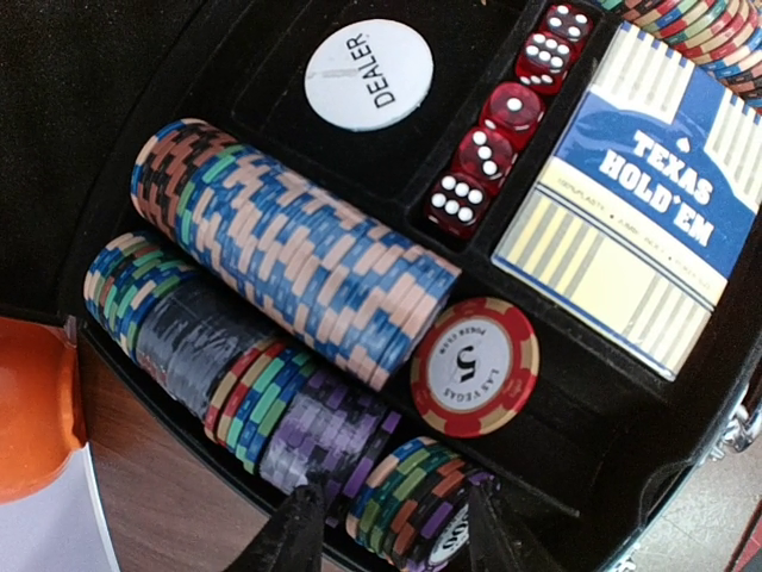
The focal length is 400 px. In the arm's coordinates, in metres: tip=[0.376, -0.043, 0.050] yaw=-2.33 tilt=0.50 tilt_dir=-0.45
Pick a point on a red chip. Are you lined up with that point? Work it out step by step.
Red chip: at (478, 360)
Going straight down, the gripper lands at: (397, 500)
Offset right in the picture ≈ 0.020 m
Offset up in the picture ≈ 0.036 m
Picture right, in the arm's axes = (cos(yaw), sin(yaw)) = (cos(-2.33), sin(-2.33)) = (-0.688, -0.725)
Picture up, in the arm's axes = (-sin(yaw), cos(yaw)) = (0.725, -0.688)
Move = offset right × picture right + offset up × picture up = 0.020 × (-0.688, -0.725) + 0.036 × (0.725, -0.688) = (0.012, -0.039) m
Goal = tip + move = (0.376, -0.043) + (0.012, -0.039) = (0.388, -0.082) m
Length of the move = √(0.012² + (-0.039)²) = 0.041 m
Lined up (within 0.02 m)? 0.041 ≥ 0.02, so no
